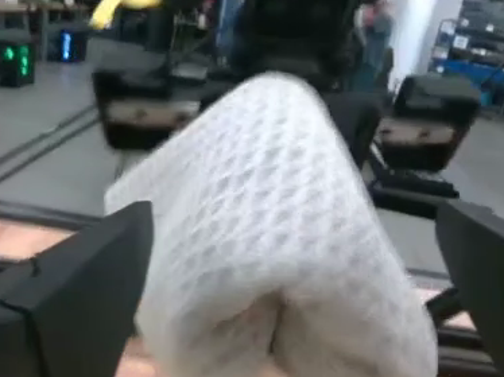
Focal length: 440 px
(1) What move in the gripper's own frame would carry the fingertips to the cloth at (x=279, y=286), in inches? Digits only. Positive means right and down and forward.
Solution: [-0.2, 0.6, -0.2]
